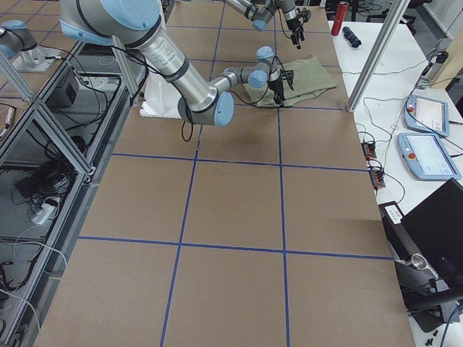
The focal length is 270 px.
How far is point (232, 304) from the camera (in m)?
0.904
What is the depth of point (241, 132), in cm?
135.6
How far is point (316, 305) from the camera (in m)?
0.905
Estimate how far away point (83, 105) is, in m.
2.535
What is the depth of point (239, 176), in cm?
120.3
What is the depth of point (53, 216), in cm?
186.5
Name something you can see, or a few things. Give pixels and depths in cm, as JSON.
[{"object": "black power adapter", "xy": [391, 213], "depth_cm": 114.2}, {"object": "aluminium side frame rail", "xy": [36, 315], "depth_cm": 162.3}, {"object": "aluminium frame post", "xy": [397, 12], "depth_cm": 102.1}, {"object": "orange black connector block", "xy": [368, 147], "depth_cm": 138.1}, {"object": "folded navy umbrella", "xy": [351, 36], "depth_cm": 203.0}, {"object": "red cardboard tube", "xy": [341, 11], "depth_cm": 195.8}]
